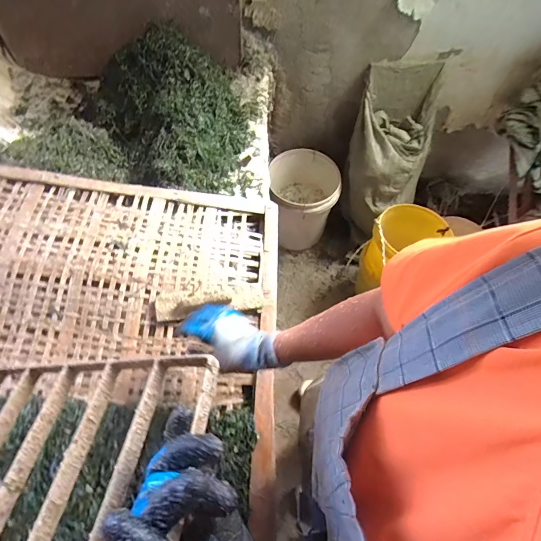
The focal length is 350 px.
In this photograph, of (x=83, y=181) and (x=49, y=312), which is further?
(x=83, y=181)

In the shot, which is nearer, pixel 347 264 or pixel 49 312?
pixel 49 312

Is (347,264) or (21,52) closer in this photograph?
(21,52)

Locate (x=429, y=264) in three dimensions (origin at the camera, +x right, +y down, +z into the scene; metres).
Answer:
(0.130, -0.005, 0.288)

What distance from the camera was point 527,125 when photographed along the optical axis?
1289 millimetres

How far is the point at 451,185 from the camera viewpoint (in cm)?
177.0

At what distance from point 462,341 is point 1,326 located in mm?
777

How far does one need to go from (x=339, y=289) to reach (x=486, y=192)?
957mm

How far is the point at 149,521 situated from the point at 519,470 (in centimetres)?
21.0

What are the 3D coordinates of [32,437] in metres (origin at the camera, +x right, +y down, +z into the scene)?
(-0.233, 0.164, 0.336)

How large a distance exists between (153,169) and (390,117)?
964mm

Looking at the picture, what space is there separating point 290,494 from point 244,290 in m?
0.831

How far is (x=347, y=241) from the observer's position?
1.669 metres

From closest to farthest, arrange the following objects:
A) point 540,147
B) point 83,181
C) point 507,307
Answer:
1. point 507,307
2. point 83,181
3. point 540,147

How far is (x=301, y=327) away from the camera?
1.630ft

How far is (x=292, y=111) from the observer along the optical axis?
1400mm

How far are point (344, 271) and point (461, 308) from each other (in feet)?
4.534

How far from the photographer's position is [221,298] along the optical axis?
0.700 meters

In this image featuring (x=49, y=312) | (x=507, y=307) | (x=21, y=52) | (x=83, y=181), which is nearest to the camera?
(x=507, y=307)

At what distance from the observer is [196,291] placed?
2.406 ft

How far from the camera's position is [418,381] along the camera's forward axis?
0.230 meters

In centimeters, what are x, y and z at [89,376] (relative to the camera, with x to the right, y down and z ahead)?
(-34.1, 19.9, 64.9)

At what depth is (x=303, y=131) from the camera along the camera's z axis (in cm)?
146.9
